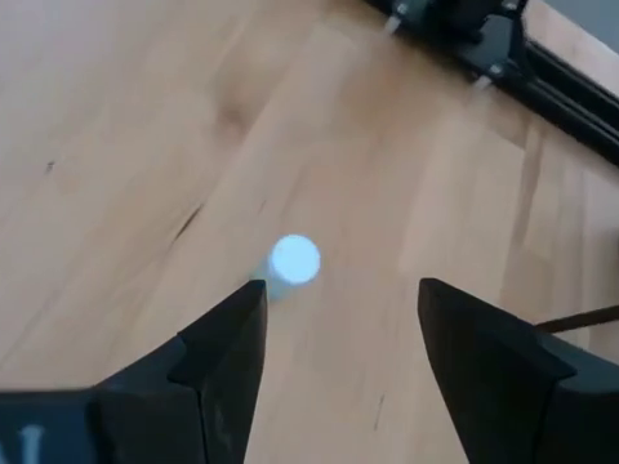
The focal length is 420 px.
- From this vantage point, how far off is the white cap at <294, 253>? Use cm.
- Estimated at 23 centimeters.
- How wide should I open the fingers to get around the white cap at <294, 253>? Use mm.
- About 27 millimeters across.
